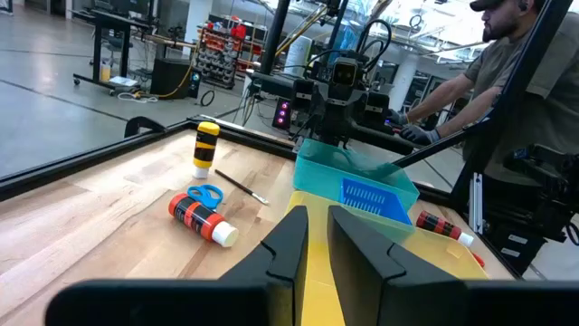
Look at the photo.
Question: Of the two, the point at (175, 15) and the point at (228, 127), which one is farther back?
Answer: Between the point at (228, 127) and the point at (175, 15), the one that lies farther from the camera is the point at (175, 15).

Question: Less than 60 cm from the camera: is that where the point at (18, 211) is? Write 1 for yes and 0 for no.
Answer: 1

Question: what depth is the point at (384, 263) at
Answer: The point at (384, 263) appears at a camera distance of 6.4 cm.

